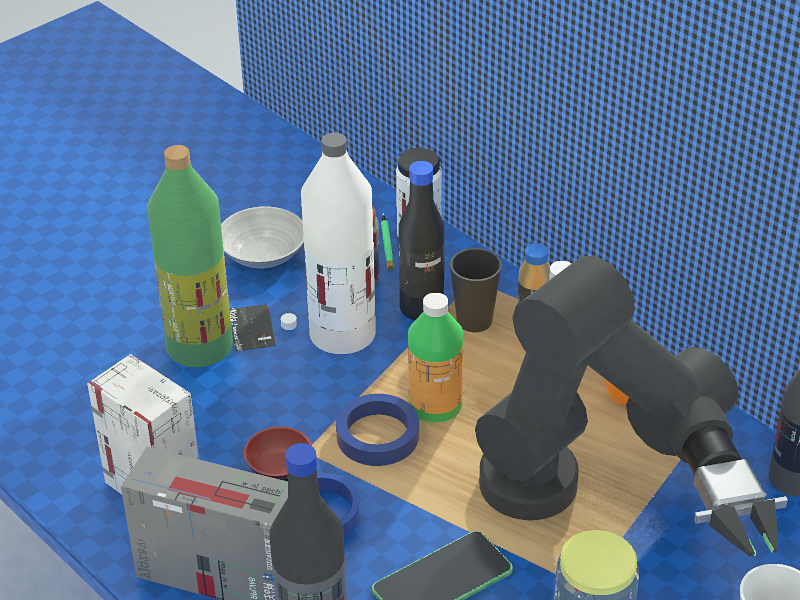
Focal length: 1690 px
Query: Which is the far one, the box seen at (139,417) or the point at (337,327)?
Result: The point at (337,327).
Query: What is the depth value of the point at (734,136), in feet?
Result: 7.7 feet.
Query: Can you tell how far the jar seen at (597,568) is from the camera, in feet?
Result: 5.9 feet.
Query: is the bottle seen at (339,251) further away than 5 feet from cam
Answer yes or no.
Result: Yes.
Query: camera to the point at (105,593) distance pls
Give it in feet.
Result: 6.3 feet.
